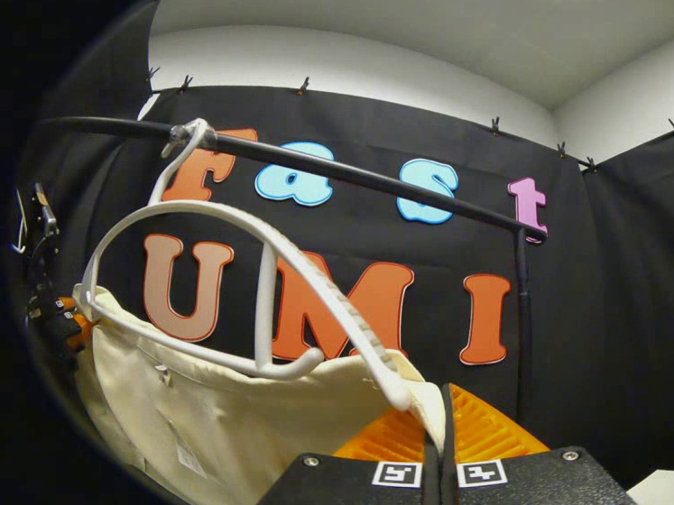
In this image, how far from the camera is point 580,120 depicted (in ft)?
4.90

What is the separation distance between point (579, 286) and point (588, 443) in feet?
2.65

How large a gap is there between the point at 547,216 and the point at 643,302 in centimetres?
59.4

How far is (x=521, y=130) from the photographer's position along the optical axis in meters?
1.75

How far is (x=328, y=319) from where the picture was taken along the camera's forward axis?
0.76 metres

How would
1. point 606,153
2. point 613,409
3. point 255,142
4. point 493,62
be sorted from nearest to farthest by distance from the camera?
point 255,142 < point 613,409 < point 606,153 < point 493,62

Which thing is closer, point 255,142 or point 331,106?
point 255,142

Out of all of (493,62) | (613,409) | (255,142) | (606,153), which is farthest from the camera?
(493,62)

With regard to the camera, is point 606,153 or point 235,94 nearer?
point 235,94

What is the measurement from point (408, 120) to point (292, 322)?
887 millimetres

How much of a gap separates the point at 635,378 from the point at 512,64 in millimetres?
2579

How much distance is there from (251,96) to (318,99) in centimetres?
27.5

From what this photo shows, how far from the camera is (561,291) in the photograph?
82.5 cm

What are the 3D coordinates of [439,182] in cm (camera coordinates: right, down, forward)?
(33.4, -26.9, 89.8)

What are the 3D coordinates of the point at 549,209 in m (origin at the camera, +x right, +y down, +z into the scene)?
(0.848, -0.204, 0.927)

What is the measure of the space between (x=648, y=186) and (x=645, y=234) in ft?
0.84

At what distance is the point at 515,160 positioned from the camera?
3.184 ft

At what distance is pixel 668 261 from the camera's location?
1.739ft

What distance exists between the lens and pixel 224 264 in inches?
30.12

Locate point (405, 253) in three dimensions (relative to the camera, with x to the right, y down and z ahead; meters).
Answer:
(0.199, 0.005, 0.824)

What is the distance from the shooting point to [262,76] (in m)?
1.34

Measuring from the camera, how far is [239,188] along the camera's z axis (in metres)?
0.83
